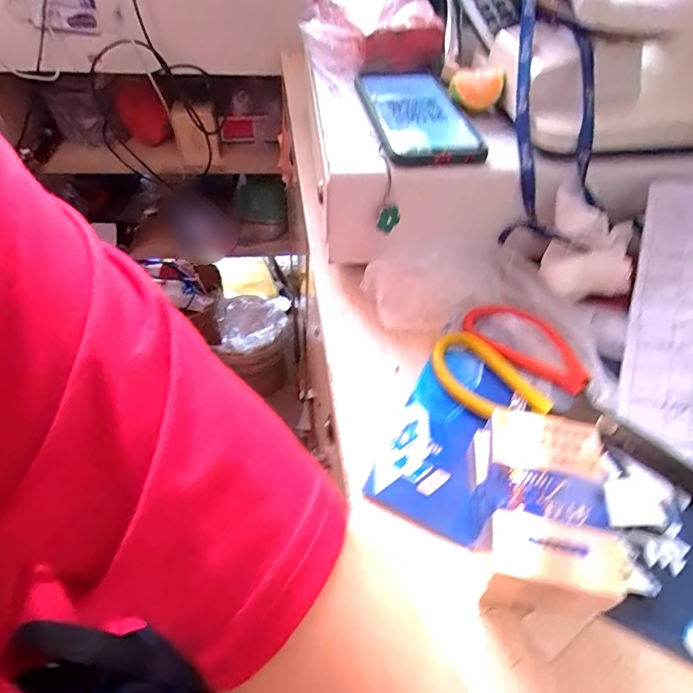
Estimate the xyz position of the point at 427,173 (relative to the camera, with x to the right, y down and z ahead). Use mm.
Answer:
(59, -125, 345)

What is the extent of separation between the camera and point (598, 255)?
1.188ft

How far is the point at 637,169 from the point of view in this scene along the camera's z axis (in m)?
0.362

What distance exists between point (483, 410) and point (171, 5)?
78.1 cm

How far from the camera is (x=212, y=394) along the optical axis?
16.2 centimetres

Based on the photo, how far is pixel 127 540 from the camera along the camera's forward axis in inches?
5.42

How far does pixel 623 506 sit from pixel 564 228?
7.87 inches

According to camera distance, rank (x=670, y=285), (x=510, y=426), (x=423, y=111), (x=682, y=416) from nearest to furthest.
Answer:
1. (x=510, y=426)
2. (x=682, y=416)
3. (x=670, y=285)
4. (x=423, y=111)

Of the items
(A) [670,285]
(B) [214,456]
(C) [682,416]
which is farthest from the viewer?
(A) [670,285]

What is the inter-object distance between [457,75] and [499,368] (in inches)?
10.27

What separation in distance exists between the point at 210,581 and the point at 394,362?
227 mm

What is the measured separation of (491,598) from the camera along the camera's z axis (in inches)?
9.30

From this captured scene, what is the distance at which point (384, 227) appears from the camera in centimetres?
36.8

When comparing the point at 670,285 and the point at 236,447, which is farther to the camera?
the point at 670,285

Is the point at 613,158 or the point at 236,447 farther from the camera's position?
the point at 613,158

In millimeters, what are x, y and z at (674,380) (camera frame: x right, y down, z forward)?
(214, 22, 314)

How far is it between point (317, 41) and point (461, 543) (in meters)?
0.459

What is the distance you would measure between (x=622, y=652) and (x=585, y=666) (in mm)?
22

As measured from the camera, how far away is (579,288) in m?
0.365

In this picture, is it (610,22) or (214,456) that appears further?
(610,22)

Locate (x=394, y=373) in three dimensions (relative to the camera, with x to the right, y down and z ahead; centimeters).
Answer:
(3.4, 1.9, 34.1)

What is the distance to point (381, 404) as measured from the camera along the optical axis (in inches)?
12.74

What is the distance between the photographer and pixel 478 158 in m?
0.354
